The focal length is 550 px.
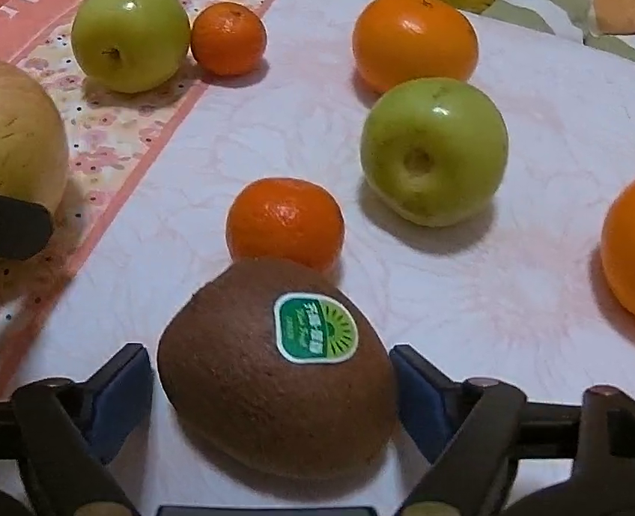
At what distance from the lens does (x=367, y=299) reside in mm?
187

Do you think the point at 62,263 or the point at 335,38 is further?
the point at 335,38

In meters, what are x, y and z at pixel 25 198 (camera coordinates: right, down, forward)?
(-0.089, -0.017, 0.155)

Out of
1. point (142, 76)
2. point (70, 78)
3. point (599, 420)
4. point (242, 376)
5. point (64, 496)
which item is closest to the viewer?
point (64, 496)

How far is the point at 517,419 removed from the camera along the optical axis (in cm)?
8.8

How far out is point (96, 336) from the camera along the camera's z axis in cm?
17.0

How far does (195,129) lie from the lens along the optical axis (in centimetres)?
23.3

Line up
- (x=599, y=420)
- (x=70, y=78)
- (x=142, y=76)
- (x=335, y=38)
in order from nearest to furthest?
1. (x=599, y=420)
2. (x=142, y=76)
3. (x=70, y=78)
4. (x=335, y=38)

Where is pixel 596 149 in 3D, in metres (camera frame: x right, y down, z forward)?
(0.138, -0.051, 0.247)

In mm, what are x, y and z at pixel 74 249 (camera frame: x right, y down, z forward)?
(-87, -3, 189)

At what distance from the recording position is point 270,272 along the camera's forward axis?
14.3cm

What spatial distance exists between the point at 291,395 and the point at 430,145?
0.317 feet

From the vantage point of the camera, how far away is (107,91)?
0.806 ft

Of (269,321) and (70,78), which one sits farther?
(70,78)

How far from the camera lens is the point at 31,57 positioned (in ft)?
0.860

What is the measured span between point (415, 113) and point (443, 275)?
57mm

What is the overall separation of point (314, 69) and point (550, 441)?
8.69 inches

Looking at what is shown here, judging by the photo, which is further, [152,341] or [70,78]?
[70,78]

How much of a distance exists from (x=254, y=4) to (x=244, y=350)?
246mm

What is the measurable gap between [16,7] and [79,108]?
13.0cm

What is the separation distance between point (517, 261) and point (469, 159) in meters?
0.048

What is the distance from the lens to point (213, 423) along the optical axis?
13.2 cm

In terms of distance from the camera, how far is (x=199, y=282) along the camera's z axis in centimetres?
18.6
